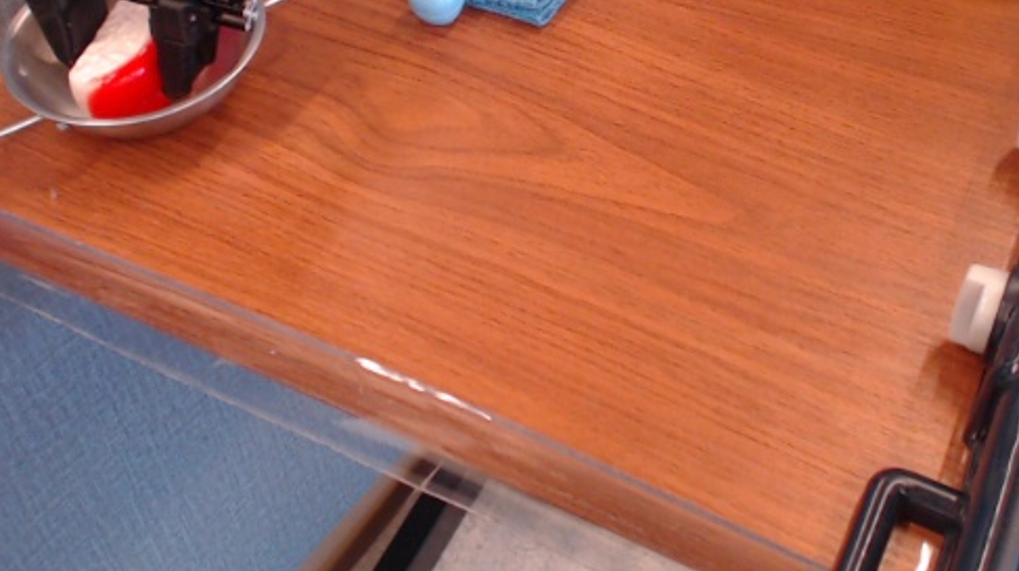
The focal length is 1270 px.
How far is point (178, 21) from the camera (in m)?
0.456
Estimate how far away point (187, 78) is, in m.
0.479
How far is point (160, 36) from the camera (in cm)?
46.4
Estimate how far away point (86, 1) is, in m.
0.493
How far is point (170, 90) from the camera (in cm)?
48.5
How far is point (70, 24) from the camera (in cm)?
48.6
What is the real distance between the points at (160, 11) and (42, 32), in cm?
6.0
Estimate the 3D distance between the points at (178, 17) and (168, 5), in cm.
0.6
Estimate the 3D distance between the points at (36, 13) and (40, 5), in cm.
0.6
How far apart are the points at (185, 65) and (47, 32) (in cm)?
5.7
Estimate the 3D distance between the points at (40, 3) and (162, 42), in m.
0.049
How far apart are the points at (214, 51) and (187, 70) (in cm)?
2.3
